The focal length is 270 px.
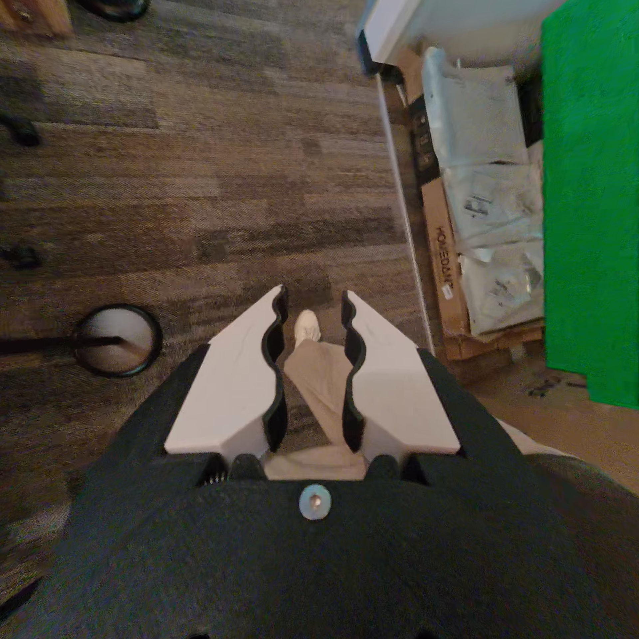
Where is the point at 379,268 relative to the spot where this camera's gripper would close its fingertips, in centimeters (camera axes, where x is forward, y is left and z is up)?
(112.9, -28.9, 23.0)

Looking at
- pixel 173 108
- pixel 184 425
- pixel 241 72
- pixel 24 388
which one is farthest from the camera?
pixel 241 72

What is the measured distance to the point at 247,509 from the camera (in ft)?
0.161

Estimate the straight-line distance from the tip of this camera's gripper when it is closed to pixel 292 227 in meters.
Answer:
1.067

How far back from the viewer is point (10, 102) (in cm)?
83.8

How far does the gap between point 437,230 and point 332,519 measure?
1.362 meters

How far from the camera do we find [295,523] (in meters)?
0.047

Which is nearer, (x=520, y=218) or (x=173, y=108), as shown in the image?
(x=173, y=108)

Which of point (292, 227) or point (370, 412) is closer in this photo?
point (370, 412)

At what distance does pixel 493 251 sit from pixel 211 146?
1272mm

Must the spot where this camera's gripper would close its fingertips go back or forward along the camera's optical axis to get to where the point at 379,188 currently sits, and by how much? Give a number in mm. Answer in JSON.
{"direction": "forward", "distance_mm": 1157}

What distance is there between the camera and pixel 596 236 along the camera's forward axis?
0.605 ft

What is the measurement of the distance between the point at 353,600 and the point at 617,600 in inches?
8.39

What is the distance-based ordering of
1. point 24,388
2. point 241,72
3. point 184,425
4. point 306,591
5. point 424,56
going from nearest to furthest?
point 306,591
point 184,425
point 24,388
point 241,72
point 424,56

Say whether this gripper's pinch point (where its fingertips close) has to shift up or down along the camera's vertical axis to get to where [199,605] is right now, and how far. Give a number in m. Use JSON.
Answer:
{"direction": "down", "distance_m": 0.056}

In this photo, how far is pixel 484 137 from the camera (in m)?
1.260

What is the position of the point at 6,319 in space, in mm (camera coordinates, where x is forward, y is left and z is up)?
(802, 936, 0)

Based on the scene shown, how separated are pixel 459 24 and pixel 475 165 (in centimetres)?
60.1

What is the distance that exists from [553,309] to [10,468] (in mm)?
1306

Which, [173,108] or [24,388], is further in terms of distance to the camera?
[173,108]

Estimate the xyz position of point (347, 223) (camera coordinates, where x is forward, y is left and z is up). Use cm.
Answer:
(123.7, -13.0, 44.3)

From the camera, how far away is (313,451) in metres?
0.368

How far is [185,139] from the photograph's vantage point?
39.85 inches

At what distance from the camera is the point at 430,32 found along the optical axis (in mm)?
1173

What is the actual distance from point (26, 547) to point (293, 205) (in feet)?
4.665

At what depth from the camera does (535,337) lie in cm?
153.0

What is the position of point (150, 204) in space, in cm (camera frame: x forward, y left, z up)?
(95.8, 60.3, 41.2)
